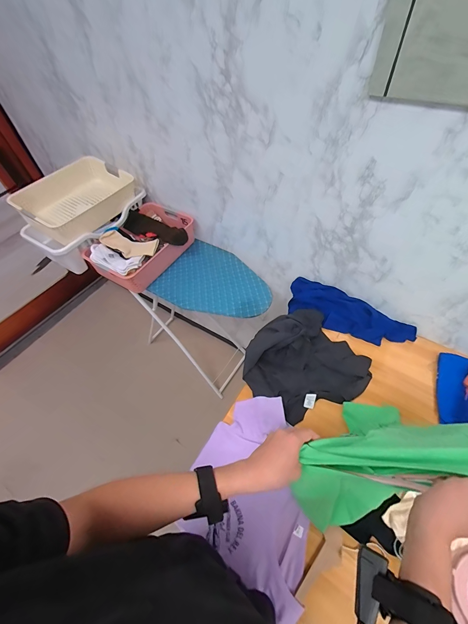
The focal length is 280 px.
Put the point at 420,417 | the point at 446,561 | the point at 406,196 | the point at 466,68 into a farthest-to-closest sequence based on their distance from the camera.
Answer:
the point at 420,417
the point at 406,196
the point at 466,68
the point at 446,561

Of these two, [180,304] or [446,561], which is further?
[180,304]

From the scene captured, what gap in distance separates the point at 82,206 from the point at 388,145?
0.98 m

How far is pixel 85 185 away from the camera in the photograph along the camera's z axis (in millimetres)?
1069

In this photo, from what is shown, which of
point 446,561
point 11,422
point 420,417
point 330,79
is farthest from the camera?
point 11,422

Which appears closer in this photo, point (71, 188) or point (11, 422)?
point (71, 188)

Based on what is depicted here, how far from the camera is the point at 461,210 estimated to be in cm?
57.2

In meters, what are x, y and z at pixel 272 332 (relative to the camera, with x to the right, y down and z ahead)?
(0.111, 0.059, 0.819)

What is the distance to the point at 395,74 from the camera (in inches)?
18.93

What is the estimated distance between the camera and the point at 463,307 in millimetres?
717

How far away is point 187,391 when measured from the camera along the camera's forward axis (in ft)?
5.89

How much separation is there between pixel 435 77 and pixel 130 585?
2.555ft

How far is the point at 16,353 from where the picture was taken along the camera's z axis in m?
1.64

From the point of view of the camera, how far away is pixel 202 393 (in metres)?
1.77

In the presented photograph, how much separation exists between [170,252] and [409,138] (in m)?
0.72

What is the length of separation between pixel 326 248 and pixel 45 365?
1768mm

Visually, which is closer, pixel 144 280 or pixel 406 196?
pixel 406 196

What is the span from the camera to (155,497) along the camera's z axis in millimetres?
365

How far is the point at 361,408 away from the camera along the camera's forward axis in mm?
729

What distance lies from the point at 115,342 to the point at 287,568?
5.654 feet

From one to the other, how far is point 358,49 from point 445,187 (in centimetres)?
29.9

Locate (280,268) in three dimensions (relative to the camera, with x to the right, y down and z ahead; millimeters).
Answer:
(163, -152, 979)

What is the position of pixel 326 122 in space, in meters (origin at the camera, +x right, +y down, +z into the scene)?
(0.197, -0.406, 0.602)
